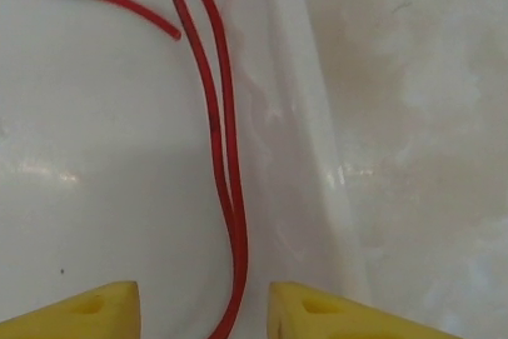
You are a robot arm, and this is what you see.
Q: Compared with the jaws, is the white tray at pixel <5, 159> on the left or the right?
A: left
